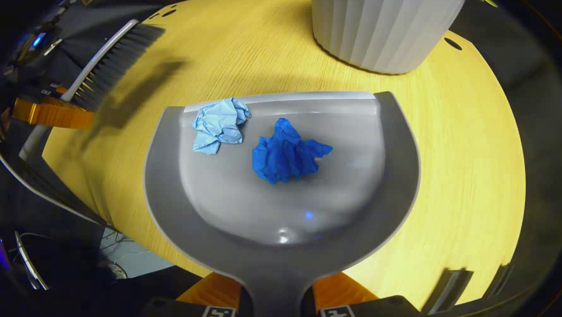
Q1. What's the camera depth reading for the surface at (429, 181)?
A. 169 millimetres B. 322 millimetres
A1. A

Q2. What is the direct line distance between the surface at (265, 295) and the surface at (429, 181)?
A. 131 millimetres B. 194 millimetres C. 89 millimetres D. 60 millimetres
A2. B

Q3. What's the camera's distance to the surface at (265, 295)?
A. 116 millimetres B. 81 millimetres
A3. B

